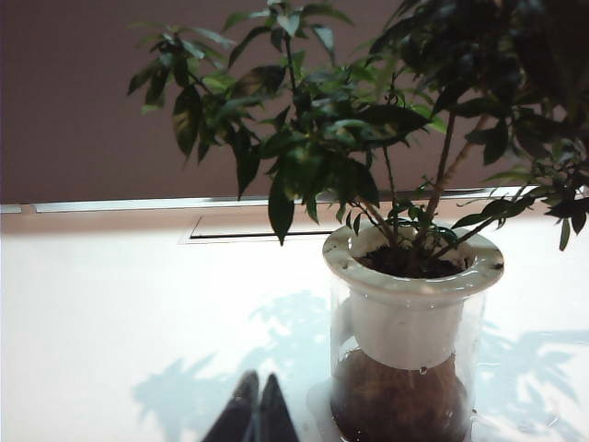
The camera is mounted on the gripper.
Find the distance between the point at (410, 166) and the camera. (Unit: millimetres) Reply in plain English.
The range from the camera to the point at (410, 166) is 728 mm.
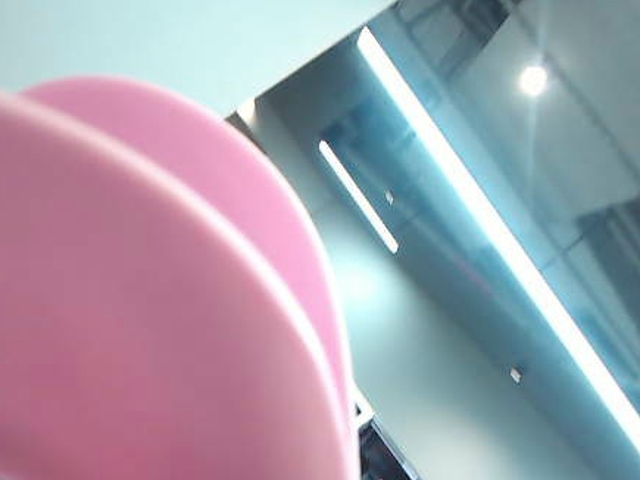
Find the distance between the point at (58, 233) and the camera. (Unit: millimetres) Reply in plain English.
The range from the camera to the point at (58, 233) is 73 mm.
